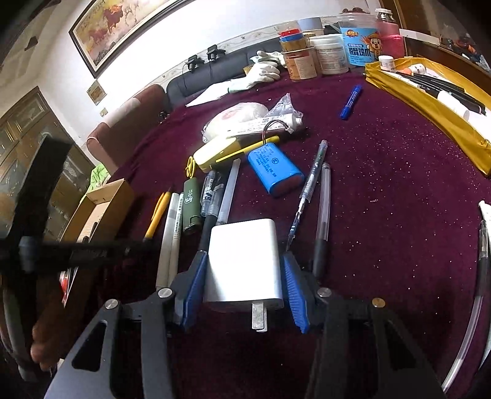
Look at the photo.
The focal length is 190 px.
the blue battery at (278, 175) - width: 3.4 centimeters.
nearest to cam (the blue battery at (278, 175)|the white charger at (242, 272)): The white charger.
